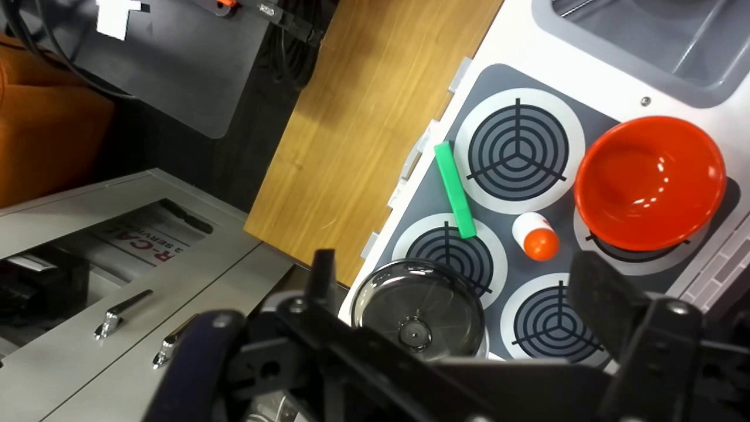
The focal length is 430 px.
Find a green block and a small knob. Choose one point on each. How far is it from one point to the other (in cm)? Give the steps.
Green block: pixel (455, 190), depth: about 39.5 cm
Small knob: pixel (415, 334), depth: about 36.5 cm
Offset in the image plane: about 13.0 cm
Depth offset = 39.5 - 36.5 = 3.0 cm
Straight-line distance = sqrt(offset in the image plane^2 + depth offset^2) = sqrt(13.0^2 + 3.0^2) = 13.3 cm
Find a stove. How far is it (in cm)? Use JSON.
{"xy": [519, 269], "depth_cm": 43.1}
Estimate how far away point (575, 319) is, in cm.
43.6
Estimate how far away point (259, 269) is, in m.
1.134
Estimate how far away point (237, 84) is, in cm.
51.9
